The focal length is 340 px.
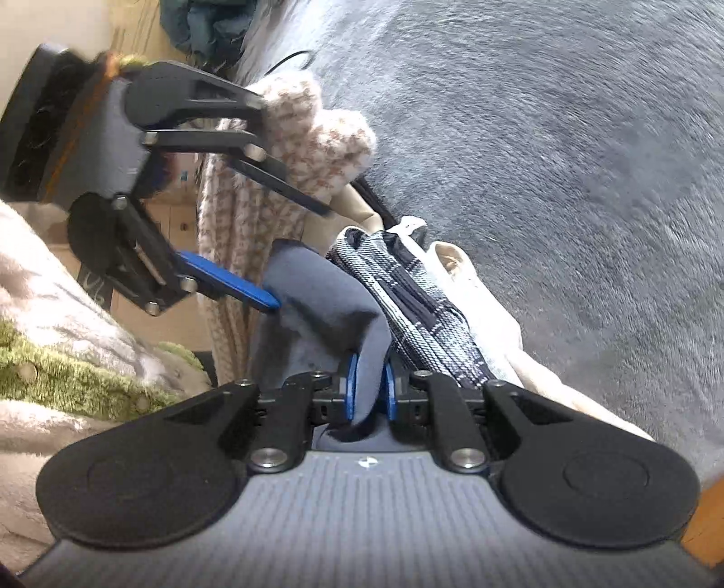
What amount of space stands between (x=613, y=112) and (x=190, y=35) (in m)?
1.536

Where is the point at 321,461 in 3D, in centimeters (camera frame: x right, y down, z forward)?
(-0.9, 3.5, 6.0)

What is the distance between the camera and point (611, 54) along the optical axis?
0.116 m

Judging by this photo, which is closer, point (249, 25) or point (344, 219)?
point (344, 219)

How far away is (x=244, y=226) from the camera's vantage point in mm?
228

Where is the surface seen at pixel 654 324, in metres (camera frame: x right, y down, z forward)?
(0.144, 0.019, 0.123)

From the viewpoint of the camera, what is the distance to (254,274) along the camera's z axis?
0.816 feet

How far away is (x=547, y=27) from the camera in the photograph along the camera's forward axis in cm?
14.2

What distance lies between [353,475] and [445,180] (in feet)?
0.713

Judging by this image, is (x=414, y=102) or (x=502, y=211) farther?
(x=414, y=102)

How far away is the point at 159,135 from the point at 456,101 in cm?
20.1

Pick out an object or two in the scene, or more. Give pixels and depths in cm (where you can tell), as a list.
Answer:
- blue-grey cloth [326,308]
- knitted beige cloth [290,149]: 20.7 cm
- grey blanket [566,158]: 15.7 cm

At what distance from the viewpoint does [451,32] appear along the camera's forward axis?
0.673 feet

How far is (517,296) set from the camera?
19.4cm

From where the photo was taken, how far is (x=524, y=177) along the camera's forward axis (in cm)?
18.1

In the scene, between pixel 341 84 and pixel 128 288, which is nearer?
pixel 128 288

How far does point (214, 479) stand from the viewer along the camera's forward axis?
49 millimetres

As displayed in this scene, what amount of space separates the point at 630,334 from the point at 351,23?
1.372ft
